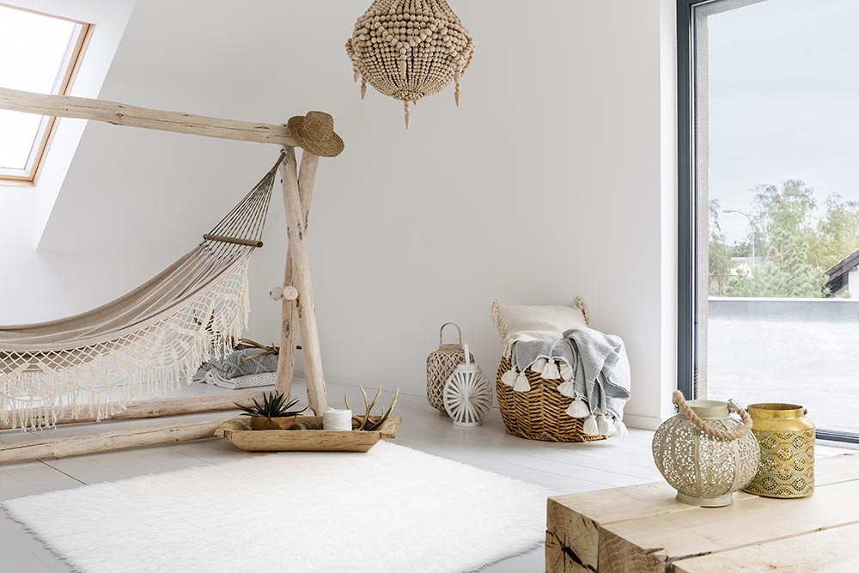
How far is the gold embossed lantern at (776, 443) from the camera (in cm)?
124.8
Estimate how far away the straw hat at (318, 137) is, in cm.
310.0
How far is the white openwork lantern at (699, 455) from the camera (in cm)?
118.3
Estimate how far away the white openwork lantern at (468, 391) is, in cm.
340.0
